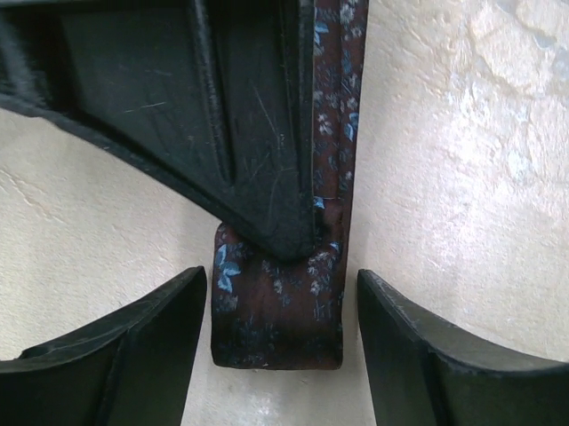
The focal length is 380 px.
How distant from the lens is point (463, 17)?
0.529ft

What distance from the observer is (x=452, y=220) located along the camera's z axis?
15.9 centimetres

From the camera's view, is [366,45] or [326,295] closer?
[326,295]

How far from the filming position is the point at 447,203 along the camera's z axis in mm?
159

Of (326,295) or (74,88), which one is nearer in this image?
(74,88)

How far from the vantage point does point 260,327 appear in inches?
4.68

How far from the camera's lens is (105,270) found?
0.168 m

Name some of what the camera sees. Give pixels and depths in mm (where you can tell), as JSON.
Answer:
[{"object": "table", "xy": [495, 177], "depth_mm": 158}, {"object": "tie", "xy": [277, 330]}]

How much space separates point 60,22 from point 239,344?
3.75 inches

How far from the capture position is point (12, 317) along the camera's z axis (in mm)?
169

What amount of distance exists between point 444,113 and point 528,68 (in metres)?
0.041

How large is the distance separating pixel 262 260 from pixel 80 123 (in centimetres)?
6.1

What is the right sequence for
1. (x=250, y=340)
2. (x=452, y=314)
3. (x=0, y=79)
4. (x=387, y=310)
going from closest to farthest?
(x=0, y=79)
(x=387, y=310)
(x=250, y=340)
(x=452, y=314)

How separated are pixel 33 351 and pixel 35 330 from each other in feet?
0.372

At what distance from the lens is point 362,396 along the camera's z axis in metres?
0.157

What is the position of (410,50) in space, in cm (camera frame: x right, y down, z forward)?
(5.4, -7.0, 16.2)

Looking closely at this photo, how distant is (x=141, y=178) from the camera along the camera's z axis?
0.167m

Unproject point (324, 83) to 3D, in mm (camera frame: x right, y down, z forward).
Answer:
(14, -44, 129)
